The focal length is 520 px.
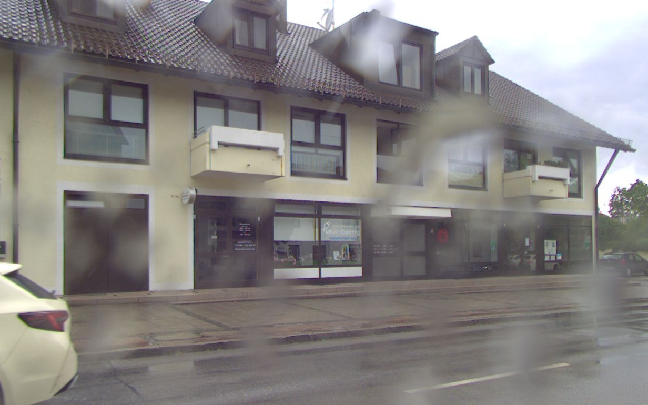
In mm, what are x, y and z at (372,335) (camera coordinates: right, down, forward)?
(864, 2324, 9357)

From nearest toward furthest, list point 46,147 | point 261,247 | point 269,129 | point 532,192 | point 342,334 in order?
point 342,334 < point 46,147 < point 269,129 < point 261,247 < point 532,192

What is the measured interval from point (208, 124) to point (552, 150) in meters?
17.4

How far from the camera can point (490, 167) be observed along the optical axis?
22.1m

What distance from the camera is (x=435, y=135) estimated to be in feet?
67.0

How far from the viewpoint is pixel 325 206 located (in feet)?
58.0

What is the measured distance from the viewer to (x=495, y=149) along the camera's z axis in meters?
22.3

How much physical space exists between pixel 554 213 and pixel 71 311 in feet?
79.6

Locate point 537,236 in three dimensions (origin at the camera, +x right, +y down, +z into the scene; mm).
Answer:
(9332, 1479, 23643)

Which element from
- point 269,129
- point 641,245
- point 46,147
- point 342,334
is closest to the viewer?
point 342,334

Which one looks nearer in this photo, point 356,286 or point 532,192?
point 356,286

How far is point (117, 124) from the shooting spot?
45.1 ft

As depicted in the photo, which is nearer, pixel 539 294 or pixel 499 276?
pixel 539 294

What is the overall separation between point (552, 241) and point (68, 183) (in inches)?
909

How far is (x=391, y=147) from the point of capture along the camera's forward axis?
21615 millimetres

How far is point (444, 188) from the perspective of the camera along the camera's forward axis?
67.2ft

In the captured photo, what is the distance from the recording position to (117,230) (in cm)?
1352

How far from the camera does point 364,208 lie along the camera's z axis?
18515 mm

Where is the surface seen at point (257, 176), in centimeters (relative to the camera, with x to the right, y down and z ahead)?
(-207, -75, 1597)

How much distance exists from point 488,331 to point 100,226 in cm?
981

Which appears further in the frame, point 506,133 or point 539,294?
point 506,133

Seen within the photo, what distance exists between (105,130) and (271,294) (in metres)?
6.21

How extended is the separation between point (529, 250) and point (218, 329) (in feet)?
60.3
